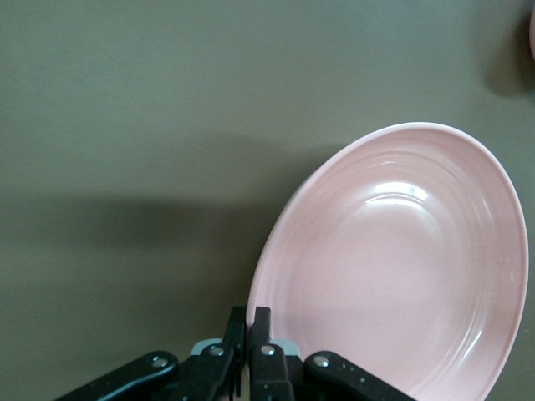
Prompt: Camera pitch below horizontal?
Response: 67 deg

